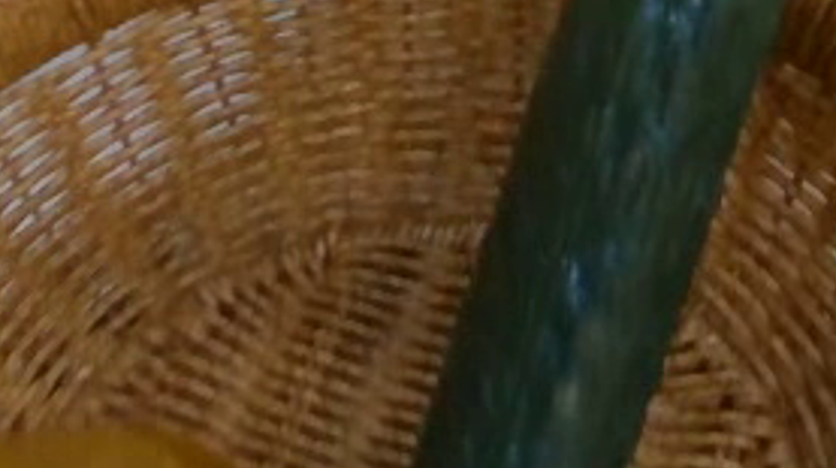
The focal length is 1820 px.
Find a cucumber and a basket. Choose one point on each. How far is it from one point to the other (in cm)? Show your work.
Cucumber: at (565, 369), depth ≈ 31.6 cm
Basket: at (40, 122), depth ≈ 39.4 cm
Gap in the image plane ≈ 12.0 cm
Depth gap = 39.4 - 31.6 = 7.8 cm
Total distance = sqrt(gap in the image plane^2 + depth gap^2) = sqrt(12.0^2 + 7.8^2) = 14.3 cm
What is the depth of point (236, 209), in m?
0.416
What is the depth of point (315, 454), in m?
0.391
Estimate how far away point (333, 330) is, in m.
0.404
